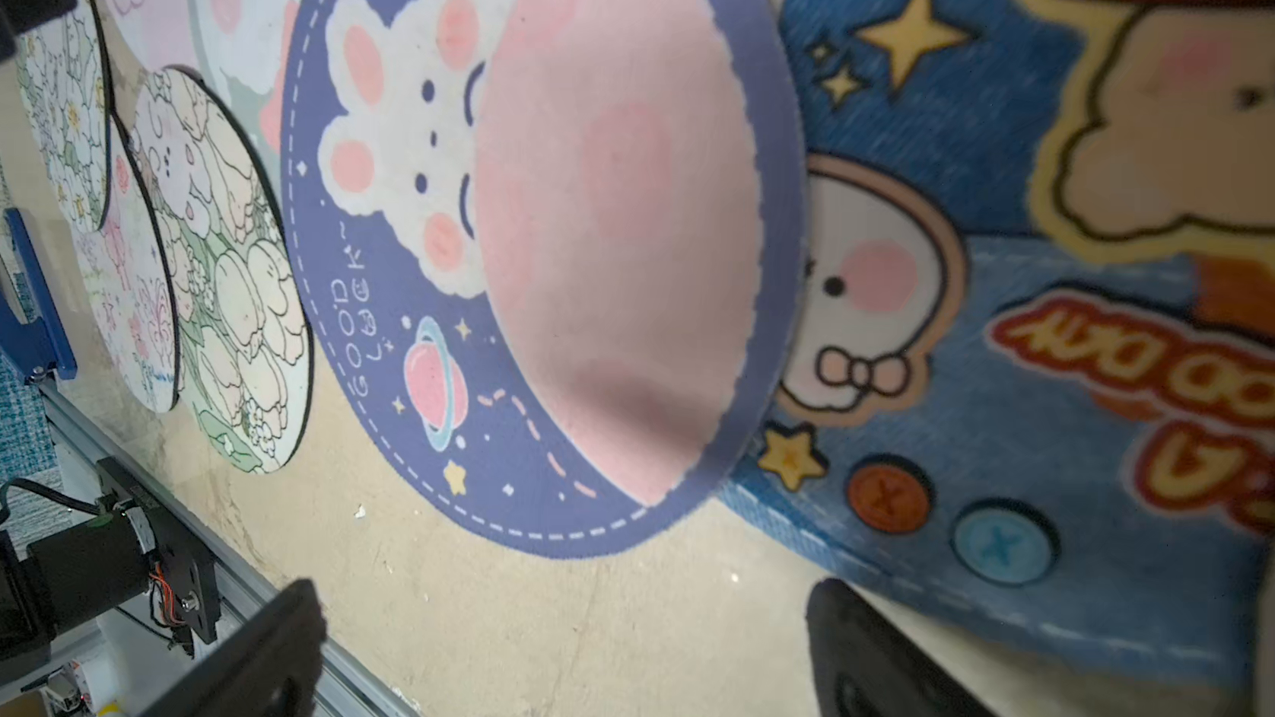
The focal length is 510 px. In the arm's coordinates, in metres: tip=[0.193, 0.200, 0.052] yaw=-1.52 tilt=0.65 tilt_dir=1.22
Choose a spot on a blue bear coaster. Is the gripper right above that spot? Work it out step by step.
Blue bear coaster: pixel (1029, 267)
Where the gripper would land: (660, 514)
Error right in the image ≈ 0.059 m
Error up in the image ≈ 0.062 m
Image right, in the arm's axes = (cos(yaw), sin(yaw)) = (cos(-1.52), sin(-1.52)) = (0.051, -0.999)
Image up, in the arm's axes = (-sin(yaw), cos(yaw)) = (0.999, 0.051)
Move = error right × image right + error up × image up = 0.059 × (0.051, -0.999) + 0.062 × (0.999, 0.051) = (0.065, -0.056) m
Target = tip + move = (0.193, 0.200) + (0.065, -0.056) = (0.258, 0.144) m
Distance to move = √(0.065² + (-0.056)²) = 0.086 m
Lined up (within 0.02 m)? 0.086 ≥ 0.02, so no
